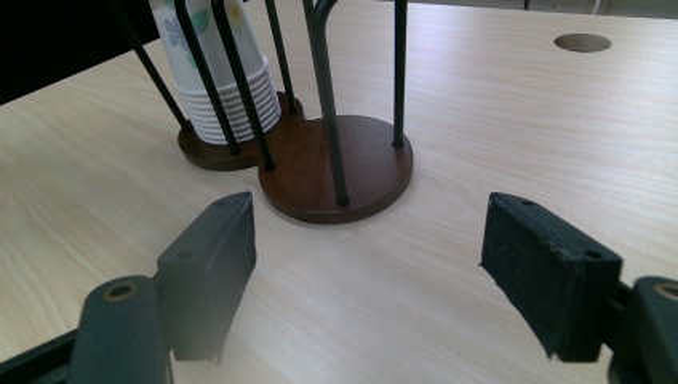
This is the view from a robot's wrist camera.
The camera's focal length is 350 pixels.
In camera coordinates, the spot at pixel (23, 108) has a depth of 41.2 cm.
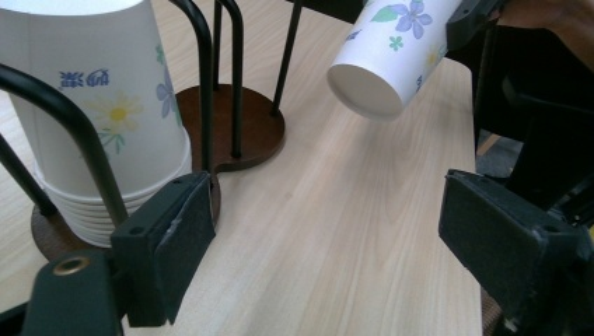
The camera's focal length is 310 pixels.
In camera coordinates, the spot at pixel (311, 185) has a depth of 24.5 cm.
